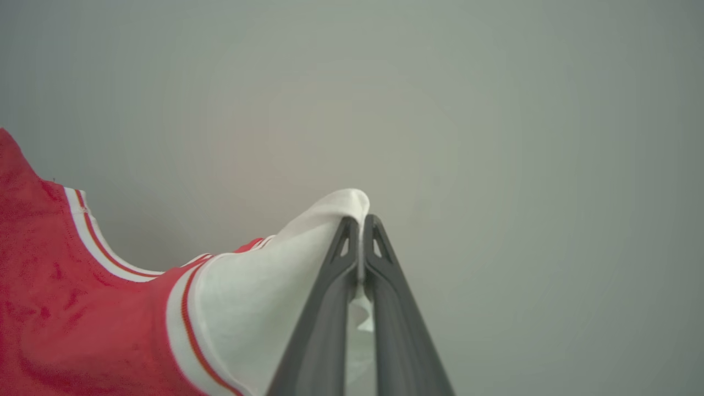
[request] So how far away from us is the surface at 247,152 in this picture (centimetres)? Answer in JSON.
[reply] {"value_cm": 32.6}
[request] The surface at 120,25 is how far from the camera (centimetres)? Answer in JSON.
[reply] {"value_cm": 27.8}
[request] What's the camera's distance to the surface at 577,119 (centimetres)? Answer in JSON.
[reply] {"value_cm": 24.1}
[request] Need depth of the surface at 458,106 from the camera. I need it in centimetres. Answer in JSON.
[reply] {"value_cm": 26.3}
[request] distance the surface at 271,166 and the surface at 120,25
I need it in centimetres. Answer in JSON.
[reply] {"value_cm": 22.0}
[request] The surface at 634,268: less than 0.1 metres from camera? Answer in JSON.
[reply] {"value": false}
